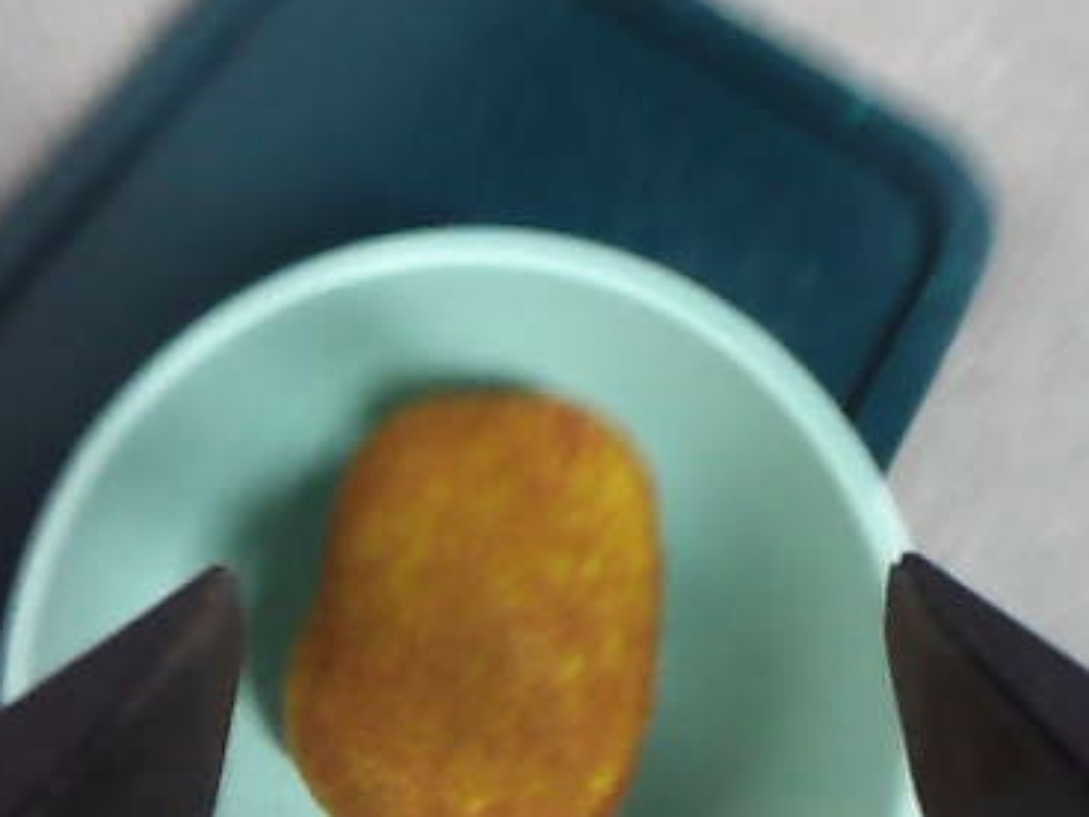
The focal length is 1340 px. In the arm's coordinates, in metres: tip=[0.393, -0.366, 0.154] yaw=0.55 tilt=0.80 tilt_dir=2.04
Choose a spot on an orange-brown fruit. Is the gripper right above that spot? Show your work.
Orange-brown fruit: pixel (480, 629)
Where the gripper would land: (536, 705)
Error right in the image ≈ -0.008 m
Error up in the image ≈ 0.010 m
Image right, in the arm's axes = (cos(yaw), sin(yaw)) = (cos(0.55), sin(0.55)) = (0.853, 0.523)
Image up, in the arm's axes = (-sin(yaw), cos(yaw)) = (-0.523, 0.853)
Move = error right × image right + error up × image up = -0.008 × (0.853, 0.523) + 0.010 × (-0.523, 0.853) = (-0.012, 0.004) m
Target = tip + move = (0.393, -0.366) + (-0.012, 0.004) = (0.381, -0.362) m
Length of the move = √((-0.012)² + 0.004²) = 0.013 m
Lined up (within 0.02 m)? 0.013 < 0.02, so yes
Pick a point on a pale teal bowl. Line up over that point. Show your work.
Pale teal bowl: pixel (785, 543)
Where the gripper would land: (536, 705)
Error right in the image ≈ 0.040 m
Error up in the image ≈ 0.026 m
Image right, in the arm's axes = (cos(yaw), sin(yaw)) = (cos(0.55), sin(0.55)) = (0.853, 0.523)
Image up, in the arm's axes = (-sin(yaw), cos(yaw)) = (-0.523, 0.853)
Move = error right × image right + error up × image up = 0.040 × (0.853, 0.523) + 0.026 × (-0.523, 0.853) = (0.021, 0.043) m
Target = tip + move = (0.393, -0.366) + (0.021, 0.043) = (0.414, -0.323) m
Length of the move = √(0.021² + 0.043²) = 0.048 m
Lined up to begin with (within 0.02 m)? 0.048 ≥ 0.02, so no
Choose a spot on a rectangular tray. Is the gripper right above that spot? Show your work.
Rectangular tray: pixel (430, 66)
Where the gripper would land: (536, 705)
Error right in the image ≈ -0.021 m
Error up in the image ≈ 0.132 m
Image right, in the arm's axes = (cos(yaw), sin(yaw)) = (cos(0.55), sin(0.55)) = (0.853, 0.523)
Image up, in the arm's axes = (-sin(yaw), cos(yaw)) = (-0.523, 0.853)
Move = error right × image right + error up × image up = -0.021 × (0.853, 0.523) + 0.132 × (-0.523, 0.853) = (-0.087, 0.102) m
Target = tip + move = (0.393, -0.366) + (-0.087, 0.102) = (0.306, -0.264) m
Length of the move = √((-0.087)² + 0.102²) = 0.134 m
Lined up (within 0.02 m)? 0.134 ≥ 0.02, so no
